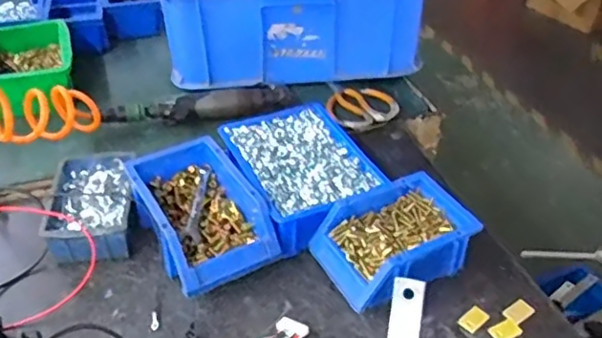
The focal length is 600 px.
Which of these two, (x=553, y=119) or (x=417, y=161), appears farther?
(x=553, y=119)

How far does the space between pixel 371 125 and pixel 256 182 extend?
24.4 centimetres

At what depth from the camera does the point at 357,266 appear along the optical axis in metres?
0.62

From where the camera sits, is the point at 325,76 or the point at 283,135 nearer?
the point at 283,135

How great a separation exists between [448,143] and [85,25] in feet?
4.93

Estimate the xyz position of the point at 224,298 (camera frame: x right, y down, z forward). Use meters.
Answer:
(-0.083, 0.139, 0.638)

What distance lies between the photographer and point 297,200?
684 mm

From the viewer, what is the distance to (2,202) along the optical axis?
0.73m

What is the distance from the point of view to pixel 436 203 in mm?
662

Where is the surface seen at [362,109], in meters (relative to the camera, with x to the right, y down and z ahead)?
(0.093, -0.090, 0.903)

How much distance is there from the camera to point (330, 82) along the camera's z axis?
3.154ft

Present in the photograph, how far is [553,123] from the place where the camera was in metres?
2.22

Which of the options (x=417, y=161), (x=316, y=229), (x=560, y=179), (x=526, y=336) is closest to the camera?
(x=526, y=336)

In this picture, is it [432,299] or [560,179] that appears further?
[560,179]

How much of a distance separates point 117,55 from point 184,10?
0.25 m

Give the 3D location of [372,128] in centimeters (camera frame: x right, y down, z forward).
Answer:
(10.3, -5.9, 86.7)

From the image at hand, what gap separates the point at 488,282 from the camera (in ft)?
2.15

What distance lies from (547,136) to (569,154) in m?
0.10

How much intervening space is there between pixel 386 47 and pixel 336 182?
1.049 ft

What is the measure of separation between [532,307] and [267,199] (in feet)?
1.00

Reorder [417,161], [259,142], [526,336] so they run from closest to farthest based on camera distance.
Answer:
[526,336], [259,142], [417,161]

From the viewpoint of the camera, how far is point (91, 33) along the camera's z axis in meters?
1.01

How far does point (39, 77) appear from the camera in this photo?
857 millimetres
